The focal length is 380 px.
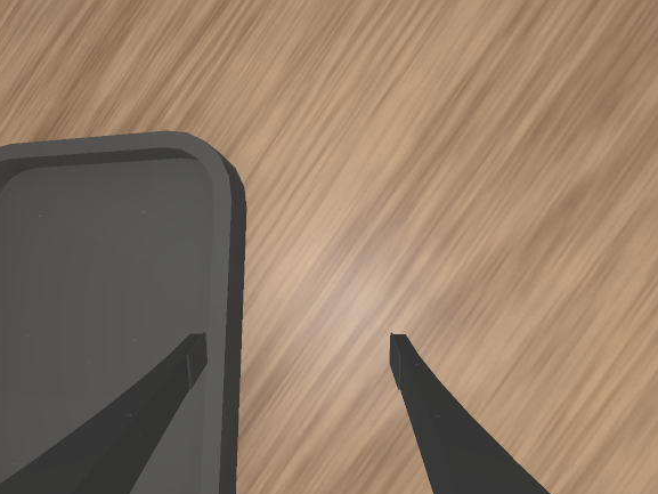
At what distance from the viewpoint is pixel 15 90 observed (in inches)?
8.43

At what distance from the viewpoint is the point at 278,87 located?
0.599 ft

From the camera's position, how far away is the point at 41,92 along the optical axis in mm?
210

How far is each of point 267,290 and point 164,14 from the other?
0.16 meters

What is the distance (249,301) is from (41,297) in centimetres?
11.1

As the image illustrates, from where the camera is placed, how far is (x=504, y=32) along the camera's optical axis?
166 mm

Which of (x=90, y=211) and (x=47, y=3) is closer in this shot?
(x=90, y=211)

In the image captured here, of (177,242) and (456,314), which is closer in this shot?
(456,314)

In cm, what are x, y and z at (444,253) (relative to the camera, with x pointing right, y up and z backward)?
(4.8, -0.3, -15.8)

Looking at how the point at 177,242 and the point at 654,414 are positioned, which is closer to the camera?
the point at 654,414

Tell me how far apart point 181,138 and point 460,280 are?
136mm

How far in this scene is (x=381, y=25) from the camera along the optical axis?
0.580ft

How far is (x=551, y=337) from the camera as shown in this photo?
5.76 inches

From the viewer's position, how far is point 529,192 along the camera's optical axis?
15.5 centimetres

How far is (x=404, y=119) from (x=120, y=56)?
0.16 meters

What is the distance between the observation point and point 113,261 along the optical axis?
7.23 inches

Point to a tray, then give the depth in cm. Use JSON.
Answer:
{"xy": [100, 309], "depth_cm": 18.1}

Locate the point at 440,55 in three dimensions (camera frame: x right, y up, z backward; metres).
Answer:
(0.049, 0.084, -0.170)
